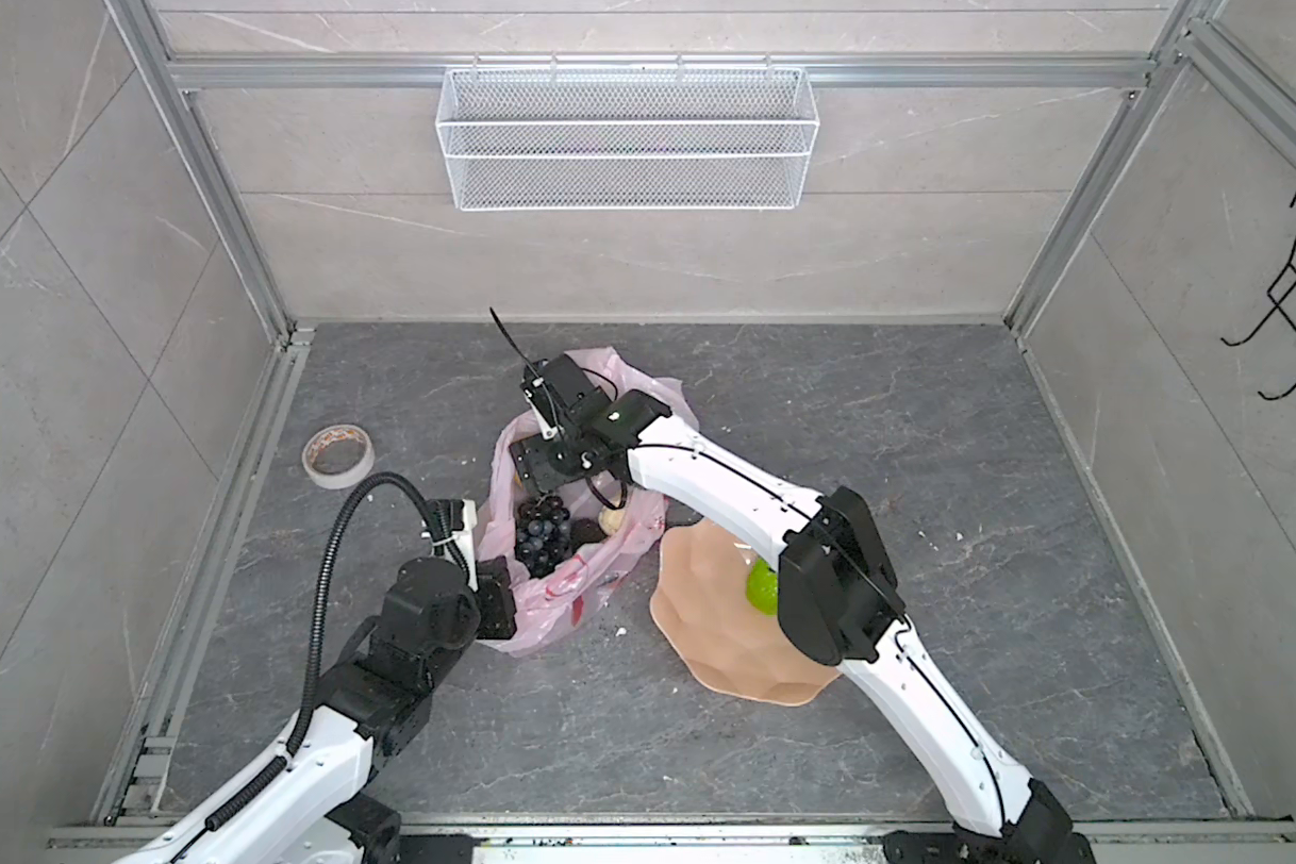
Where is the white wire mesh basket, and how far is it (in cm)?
(512, 148), 95.6 cm
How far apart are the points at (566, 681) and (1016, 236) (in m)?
0.897
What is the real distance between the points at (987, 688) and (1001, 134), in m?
0.694
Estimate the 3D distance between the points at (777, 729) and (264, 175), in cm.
96.0
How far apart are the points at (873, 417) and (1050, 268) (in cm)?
35.9
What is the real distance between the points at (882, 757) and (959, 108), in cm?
78.1
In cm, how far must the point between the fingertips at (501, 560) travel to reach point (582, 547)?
9.2
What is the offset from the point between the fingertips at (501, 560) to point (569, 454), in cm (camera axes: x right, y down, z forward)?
7.7, -11.9, -3.2
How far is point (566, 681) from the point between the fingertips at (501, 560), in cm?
15.9
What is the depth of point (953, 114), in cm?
99.4
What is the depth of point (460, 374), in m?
1.167
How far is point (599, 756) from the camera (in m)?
0.827
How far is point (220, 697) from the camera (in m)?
0.869
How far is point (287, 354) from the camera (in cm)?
122.6
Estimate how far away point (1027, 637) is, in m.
0.911
